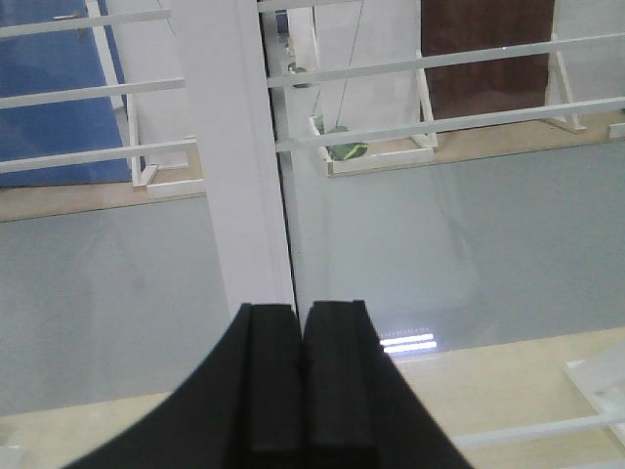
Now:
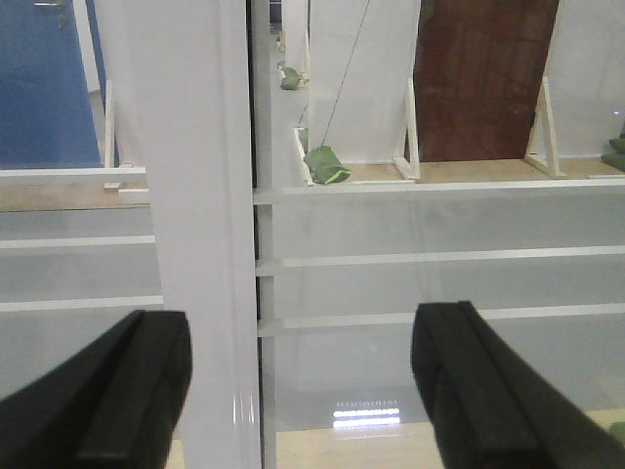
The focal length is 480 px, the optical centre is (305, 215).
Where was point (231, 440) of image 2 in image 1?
[266, 262]
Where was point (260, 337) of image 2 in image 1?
[280, 155]
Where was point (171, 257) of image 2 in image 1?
[195, 73]
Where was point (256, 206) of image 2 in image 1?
[263, 19]
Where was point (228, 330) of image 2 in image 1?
[251, 145]
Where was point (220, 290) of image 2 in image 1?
[240, 103]
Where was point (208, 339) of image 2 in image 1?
[235, 155]
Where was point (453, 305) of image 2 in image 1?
on the gripper
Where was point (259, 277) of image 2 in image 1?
[273, 93]
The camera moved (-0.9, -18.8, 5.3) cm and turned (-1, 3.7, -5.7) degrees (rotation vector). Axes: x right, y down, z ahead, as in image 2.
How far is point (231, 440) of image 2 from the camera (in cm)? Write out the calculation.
In image 1: (266, 262)
Lens distortion: small
With the camera's turn undone = (266, 262) rotated by (1, -3.7, 5.7) degrees = (231, 248)
Shift in y = 248 - 440 = -192 px
Pixels from centre = 248 - 215 = 33 px
Depth = (focal length * move down - pixels from centre * move ahead) / shift = (480 * (-18.8) - 33 * 5.3) / (-192) = (-9024 - 174.9) / (-192) = -9198.9 / (-192) = 47.9 cm
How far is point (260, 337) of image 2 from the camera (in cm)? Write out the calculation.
In image 1: (280, 155)
Lens distortion: small
With the camera's turn undone = (280, 155) rotated by (1, -3.7, 5.7) degrees = (255, 142)
Shift in y = 142 - 337 = -195 px
Pixels from centre = 142 - 215 = -73 px
Depth = (focal length * move down - pixels from centre * move ahead) / shift = (480 * (-18.8) - (-73) * 5.3) / (-195) = (-9024 - (-386.9)) / (-195) = -8637.1 / (-195) = 44.3 cm
